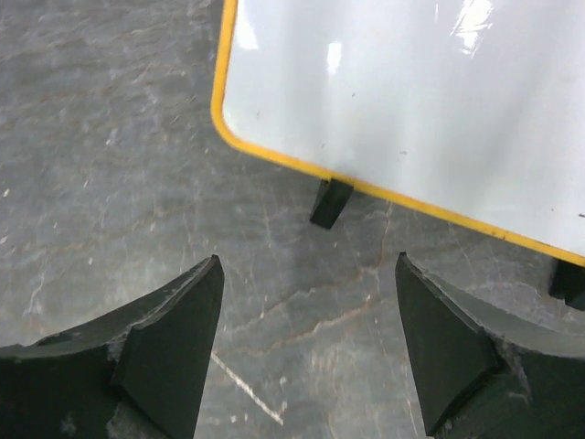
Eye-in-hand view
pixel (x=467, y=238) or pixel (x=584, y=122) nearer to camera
Pixel (x=584, y=122).

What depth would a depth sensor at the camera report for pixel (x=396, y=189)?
Approx. 21.0cm.

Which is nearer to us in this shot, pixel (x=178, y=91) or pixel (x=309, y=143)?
Pixel (x=309, y=143).

